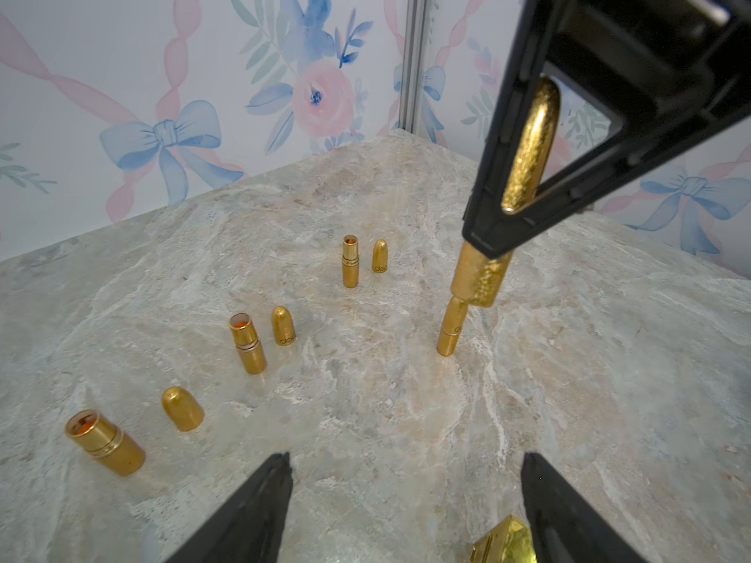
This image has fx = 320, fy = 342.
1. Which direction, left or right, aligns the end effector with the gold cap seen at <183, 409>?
left
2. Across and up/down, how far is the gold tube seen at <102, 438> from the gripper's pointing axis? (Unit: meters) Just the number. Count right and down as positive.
[-0.189, 0.079]
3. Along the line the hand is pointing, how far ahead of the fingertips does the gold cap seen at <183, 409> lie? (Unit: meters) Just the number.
0.108
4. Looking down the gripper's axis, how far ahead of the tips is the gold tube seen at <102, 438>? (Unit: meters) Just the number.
0.072
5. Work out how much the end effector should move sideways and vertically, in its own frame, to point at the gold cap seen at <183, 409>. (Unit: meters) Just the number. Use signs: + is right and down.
[-0.166, 0.095]
